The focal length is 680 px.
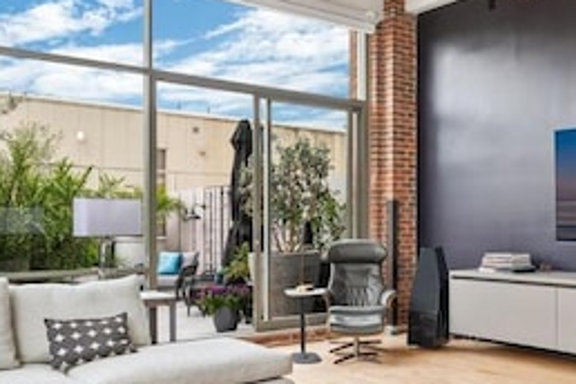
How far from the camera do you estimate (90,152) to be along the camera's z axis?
227 inches

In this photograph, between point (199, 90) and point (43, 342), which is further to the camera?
point (199, 90)

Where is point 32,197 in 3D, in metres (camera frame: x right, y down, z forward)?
(-1.88, 0.06, 5.46)

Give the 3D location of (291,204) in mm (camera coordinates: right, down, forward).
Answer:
(67, 134, 6892)

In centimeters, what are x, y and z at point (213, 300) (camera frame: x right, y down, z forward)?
(-67, 103, 650)

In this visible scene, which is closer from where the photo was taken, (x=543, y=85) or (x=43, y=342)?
(x=43, y=342)

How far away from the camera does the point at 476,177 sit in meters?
6.58

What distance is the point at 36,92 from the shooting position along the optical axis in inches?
219

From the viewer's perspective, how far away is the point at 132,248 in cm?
587

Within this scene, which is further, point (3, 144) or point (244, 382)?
point (3, 144)

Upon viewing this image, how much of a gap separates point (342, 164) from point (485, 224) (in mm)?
1686

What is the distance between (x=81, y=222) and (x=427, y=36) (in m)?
4.15

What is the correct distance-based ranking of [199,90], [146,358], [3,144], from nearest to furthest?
1. [146,358]
2. [3,144]
3. [199,90]

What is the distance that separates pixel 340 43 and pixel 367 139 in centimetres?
106

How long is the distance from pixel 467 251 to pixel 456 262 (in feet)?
0.62

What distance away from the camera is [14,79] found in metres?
5.45

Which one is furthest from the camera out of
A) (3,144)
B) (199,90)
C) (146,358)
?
(199,90)

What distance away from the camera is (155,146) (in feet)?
19.9

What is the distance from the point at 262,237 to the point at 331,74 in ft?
6.25

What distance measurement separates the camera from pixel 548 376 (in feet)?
15.9

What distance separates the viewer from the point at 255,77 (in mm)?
6741

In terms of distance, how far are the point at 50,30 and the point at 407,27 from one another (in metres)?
3.54

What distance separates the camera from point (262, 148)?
6793mm
